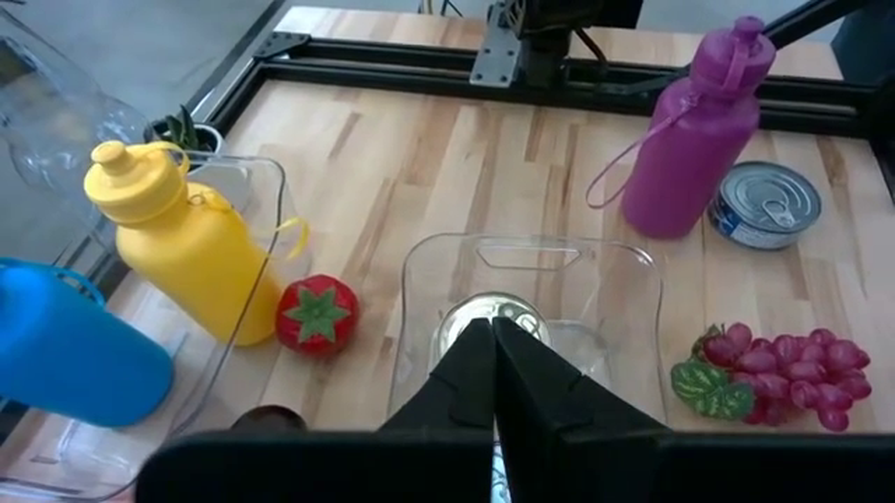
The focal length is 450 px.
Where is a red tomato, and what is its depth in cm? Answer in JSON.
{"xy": [318, 308], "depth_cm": 34.5}
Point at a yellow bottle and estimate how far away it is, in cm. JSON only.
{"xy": [188, 249], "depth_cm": 28.5}
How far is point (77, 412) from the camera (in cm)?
31.5
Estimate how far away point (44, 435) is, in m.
0.359
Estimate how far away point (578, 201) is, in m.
0.463
